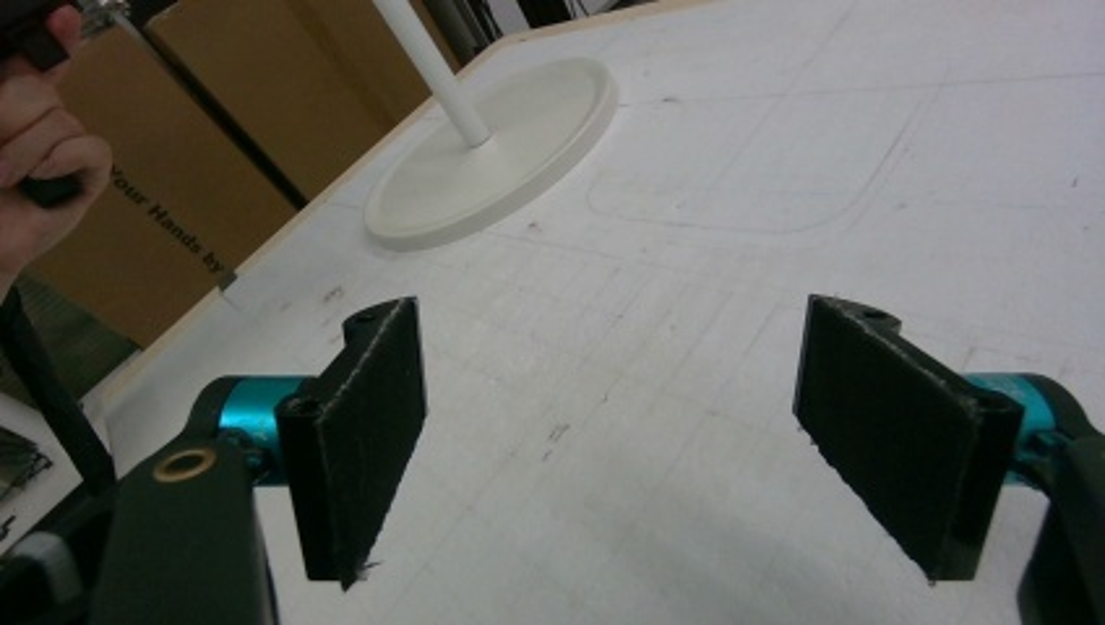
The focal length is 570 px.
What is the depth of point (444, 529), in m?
0.203
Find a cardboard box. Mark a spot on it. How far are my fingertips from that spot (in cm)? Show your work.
Where the fingertips would meet: pixel (597, 344), depth: about 11.2 cm
Cardboard box: pixel (188, 209), depth: about 167.0 cm
Ahead = object depth - fingertip depth = 167.0 - 11.2 = 155.8 cm
Right of the fingertips: about -108.9 cm
Down from the fingertips: about -30.9 cm
Total distance = sqrt(ahead^2 + right^2 + down^2) = sqrt(155.8^2 + (-108.9)^2 + (-30.9)^2) = 192.6 cm
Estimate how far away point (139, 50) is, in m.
1.510
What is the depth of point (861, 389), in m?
0.085
